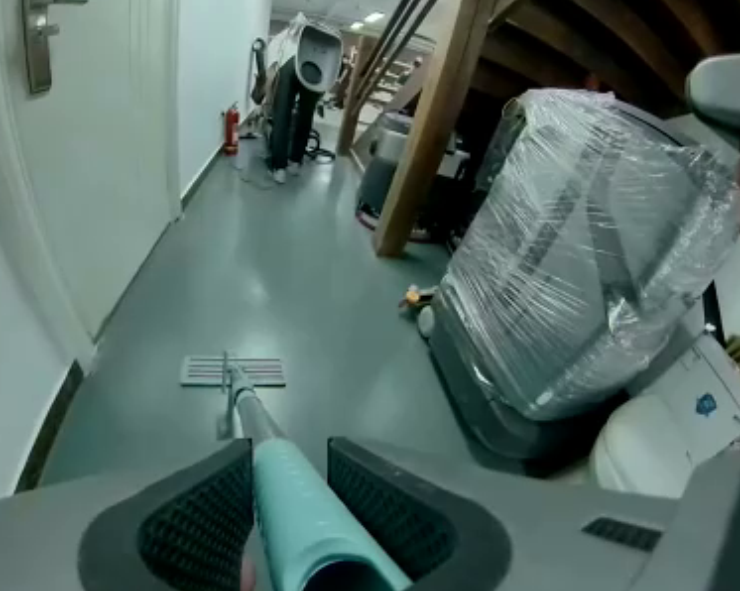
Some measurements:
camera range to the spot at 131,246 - 1.16 m
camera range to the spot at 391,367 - 1.41 m
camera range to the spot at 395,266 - 2.08 m
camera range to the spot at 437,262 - 2.31 m
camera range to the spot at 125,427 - 0.75 m
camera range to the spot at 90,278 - 0.83 m
